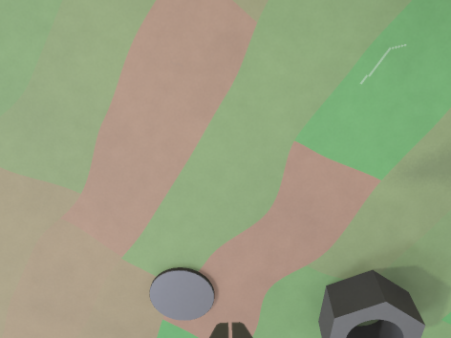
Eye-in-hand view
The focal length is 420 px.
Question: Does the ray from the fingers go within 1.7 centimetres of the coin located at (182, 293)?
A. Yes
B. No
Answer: B.

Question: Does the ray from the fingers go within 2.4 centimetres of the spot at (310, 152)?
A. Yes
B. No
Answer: B.

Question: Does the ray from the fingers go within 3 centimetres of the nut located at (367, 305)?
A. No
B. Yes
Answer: A.

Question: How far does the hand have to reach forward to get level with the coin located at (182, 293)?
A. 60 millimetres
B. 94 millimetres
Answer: A.

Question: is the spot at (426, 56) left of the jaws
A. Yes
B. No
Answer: B.

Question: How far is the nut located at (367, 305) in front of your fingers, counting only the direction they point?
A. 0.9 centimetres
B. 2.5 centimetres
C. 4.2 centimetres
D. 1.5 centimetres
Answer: C.

